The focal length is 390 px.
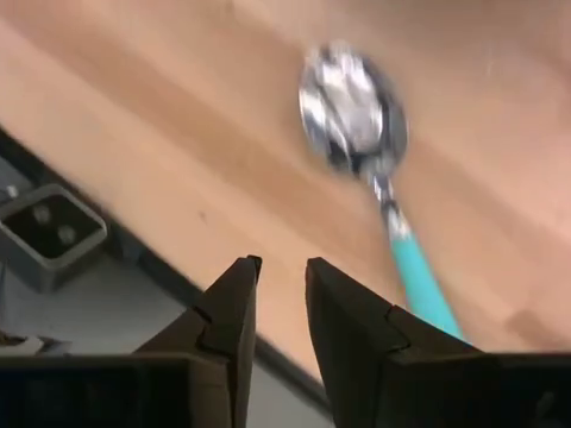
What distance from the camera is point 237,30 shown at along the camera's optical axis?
0.549ft

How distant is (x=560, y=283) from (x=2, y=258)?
260 millimetres

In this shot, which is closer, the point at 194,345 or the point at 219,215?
the point at 194,345

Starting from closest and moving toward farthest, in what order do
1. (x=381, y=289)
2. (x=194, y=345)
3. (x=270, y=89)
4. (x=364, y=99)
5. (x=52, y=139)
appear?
(x=194, y=345)
(x=364, y=99)
(x=270, y=89)
(x=381, y=289)
(x=52, y=139)

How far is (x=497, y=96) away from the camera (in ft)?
0.49

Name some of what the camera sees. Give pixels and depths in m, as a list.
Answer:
- teal-handled spoon (378, 178): 0.171 m

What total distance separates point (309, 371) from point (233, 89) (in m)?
0.16

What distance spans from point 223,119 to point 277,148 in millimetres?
30

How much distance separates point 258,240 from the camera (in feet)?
0.68

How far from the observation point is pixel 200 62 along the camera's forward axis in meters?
0.18

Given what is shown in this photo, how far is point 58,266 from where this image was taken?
0.18 meters

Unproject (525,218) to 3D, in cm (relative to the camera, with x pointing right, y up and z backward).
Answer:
(9.5, -0.2, -16.4)

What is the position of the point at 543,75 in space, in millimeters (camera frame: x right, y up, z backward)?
(90, 49, -144)

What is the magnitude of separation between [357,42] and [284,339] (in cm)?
16.0

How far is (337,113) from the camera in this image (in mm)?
155

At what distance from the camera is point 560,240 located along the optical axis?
16.4 cm

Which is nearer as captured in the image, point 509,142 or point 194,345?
point 194,345

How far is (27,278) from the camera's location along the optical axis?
18.8 centimetres
